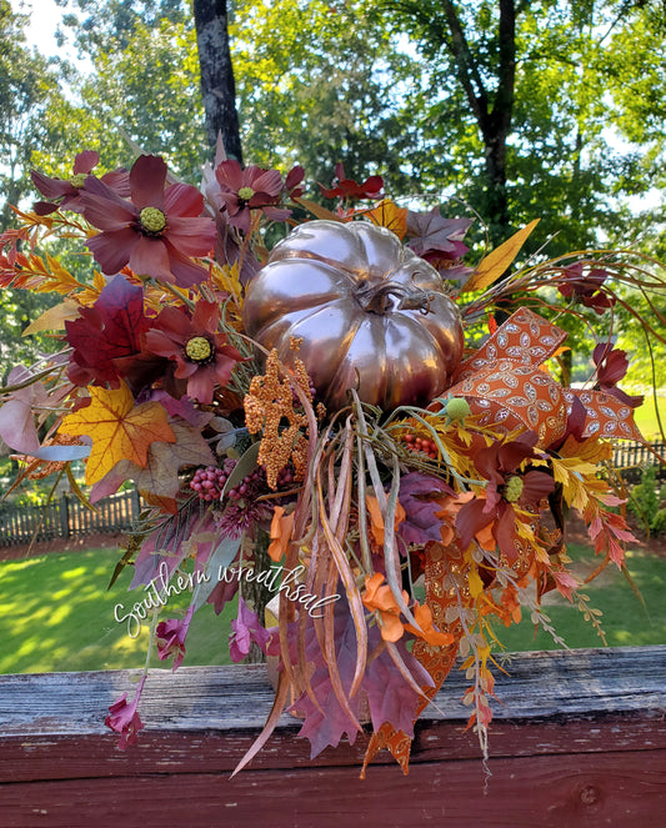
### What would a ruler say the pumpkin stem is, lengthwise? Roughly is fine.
Probably 0.07 metres.

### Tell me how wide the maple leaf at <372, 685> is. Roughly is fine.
Best guess: 0.11 metres.

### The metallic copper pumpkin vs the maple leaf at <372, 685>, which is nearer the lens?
It's the maple leaf.

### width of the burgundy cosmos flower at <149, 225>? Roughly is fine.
My estimate is 0.11 metres.

